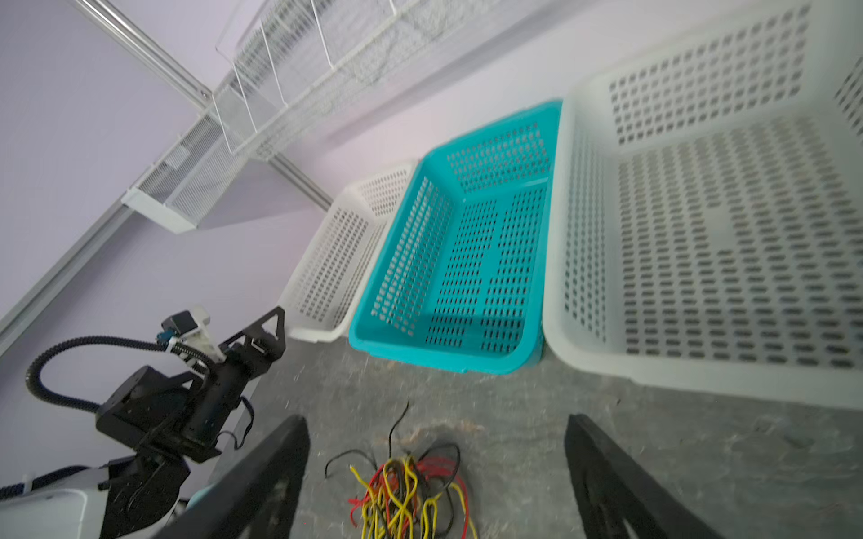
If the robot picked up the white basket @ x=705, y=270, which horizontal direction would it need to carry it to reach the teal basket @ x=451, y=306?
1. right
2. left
2
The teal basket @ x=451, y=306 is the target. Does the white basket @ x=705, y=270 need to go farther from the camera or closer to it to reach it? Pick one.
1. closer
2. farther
2
